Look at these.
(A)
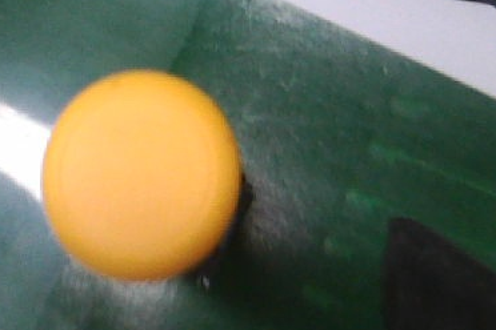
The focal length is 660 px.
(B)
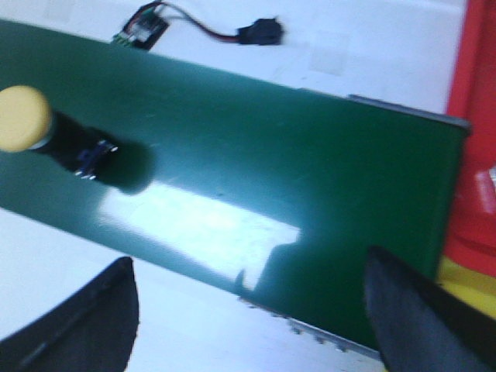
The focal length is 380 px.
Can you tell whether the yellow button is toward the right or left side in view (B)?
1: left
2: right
1: left
